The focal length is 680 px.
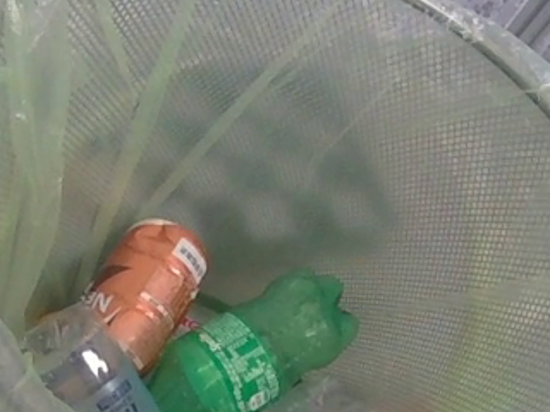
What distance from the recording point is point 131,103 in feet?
1.078

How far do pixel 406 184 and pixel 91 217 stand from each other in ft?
0.577

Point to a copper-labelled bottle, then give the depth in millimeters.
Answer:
(143, 278), 374 millimeters

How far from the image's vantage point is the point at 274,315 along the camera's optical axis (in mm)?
391

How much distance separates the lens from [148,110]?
0.340 metres

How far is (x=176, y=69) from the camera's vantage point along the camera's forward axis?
328 millimetres

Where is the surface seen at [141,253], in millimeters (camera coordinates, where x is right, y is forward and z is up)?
(-77, 386, -28)

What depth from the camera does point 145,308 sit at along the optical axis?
0.366 m

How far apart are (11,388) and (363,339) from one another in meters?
0.298

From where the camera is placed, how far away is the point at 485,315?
336 millimetres

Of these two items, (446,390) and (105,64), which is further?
(446,390)

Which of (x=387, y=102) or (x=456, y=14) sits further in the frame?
(x=387, y=102)

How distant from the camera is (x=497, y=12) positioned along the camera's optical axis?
0.859 meters

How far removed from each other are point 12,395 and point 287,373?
25.3cm

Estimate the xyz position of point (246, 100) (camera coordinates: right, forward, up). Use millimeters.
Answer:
(-15, 357, 54)

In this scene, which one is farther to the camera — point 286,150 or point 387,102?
point 286,150

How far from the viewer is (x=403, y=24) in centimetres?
32.2

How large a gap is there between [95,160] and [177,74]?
0.061 m

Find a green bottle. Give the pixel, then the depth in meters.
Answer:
(244, 366), 0.363 meters
